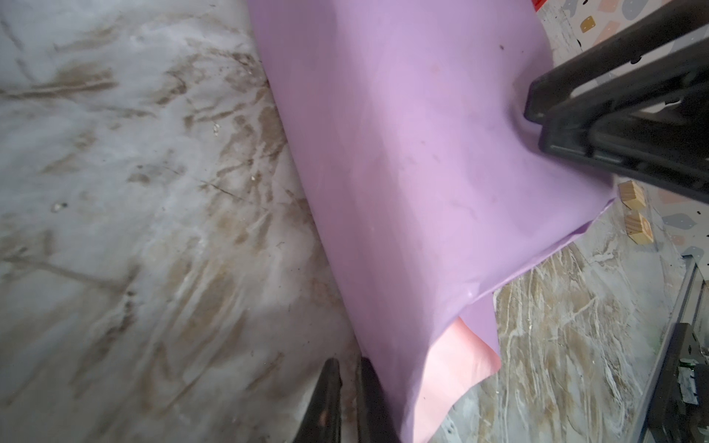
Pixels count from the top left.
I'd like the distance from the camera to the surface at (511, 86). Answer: 102 millimetres or so.
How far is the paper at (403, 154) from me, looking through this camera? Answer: Around 66 millimetres.
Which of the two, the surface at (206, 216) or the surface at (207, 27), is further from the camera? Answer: The surface at (207, 27) is deeper.
